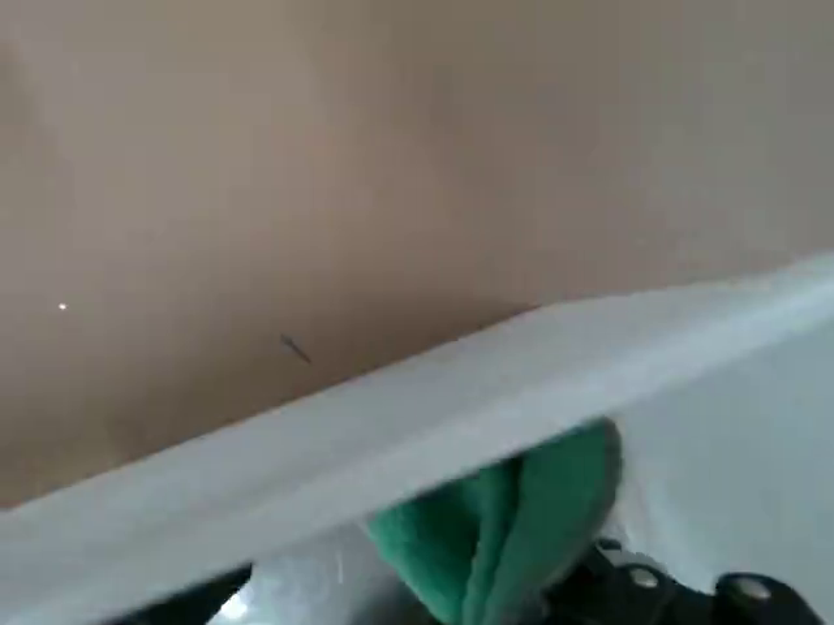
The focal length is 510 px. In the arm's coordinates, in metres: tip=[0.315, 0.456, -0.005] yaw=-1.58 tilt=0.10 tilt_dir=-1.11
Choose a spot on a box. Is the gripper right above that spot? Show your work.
Box: pixel (430, 402)
Going straight down, the gripper lands at: (391, 491)
Offset right in the picture ≈ 0.007 m
Offset up in the picture ≈ 0.041 m
Picture right, in the arm's axes = (cos(yaw), sin(yaw)) = (cos(-1.58), sin(-1.58)) = (-0.009, -1.000)
Picture up, in the arm's axes = (-sin(yaw), cos(yaw)) = (1.000, -0.009)
Move = offset right · picture right + offset up · picture up = 0.007 · (-0.009, -1.000) + 0.041 · (1.000, -0.009) = (0.041, -0.007) m
Target = tip + move = (0.315, 0.456) + (0.041, -0.007) = (0.356, 0.449) m
Distance to move = √(0.041² + (-0.007)²) = 0.042 m
Lined up (within 0.02 m)? 0.042 ≥ 0.02, so no
